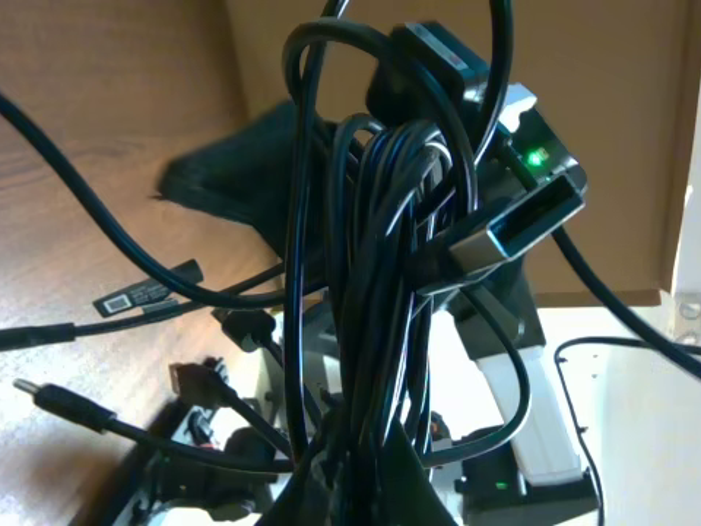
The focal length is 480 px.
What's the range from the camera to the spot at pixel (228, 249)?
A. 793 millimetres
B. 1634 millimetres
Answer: A.
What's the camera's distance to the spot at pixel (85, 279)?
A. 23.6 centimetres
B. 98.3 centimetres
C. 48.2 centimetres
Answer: C.
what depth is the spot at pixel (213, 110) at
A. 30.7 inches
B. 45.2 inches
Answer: A.
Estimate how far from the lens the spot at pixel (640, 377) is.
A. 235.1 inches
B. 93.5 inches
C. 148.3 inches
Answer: B.
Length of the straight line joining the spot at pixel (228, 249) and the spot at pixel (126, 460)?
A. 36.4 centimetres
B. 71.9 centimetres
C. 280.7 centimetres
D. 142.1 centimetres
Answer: A.
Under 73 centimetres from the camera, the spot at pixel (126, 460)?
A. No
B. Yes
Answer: B.
